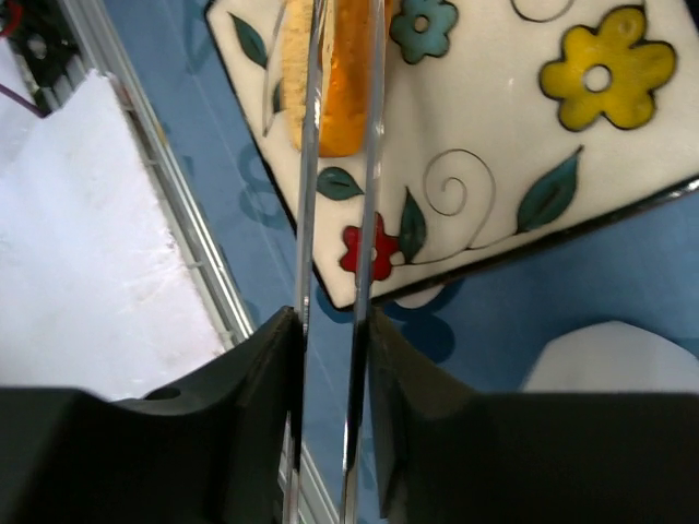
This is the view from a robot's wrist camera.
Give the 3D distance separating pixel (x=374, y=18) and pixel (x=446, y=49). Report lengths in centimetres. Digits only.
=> 4.6
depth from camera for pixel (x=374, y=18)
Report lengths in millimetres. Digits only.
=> 176
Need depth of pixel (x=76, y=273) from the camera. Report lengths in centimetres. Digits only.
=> 45.6
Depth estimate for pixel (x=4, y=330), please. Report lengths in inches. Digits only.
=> 23.8
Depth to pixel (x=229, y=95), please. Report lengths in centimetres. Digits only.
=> 28.7
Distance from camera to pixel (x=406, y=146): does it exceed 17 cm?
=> Yes.
